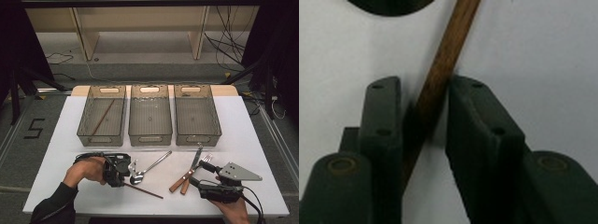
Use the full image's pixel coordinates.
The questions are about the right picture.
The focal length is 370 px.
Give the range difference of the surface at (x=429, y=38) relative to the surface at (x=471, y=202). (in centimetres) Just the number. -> 2.4
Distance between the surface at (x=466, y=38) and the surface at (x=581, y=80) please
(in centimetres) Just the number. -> 3.6
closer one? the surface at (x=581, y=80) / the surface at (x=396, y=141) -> surface at (x=396, y=141)
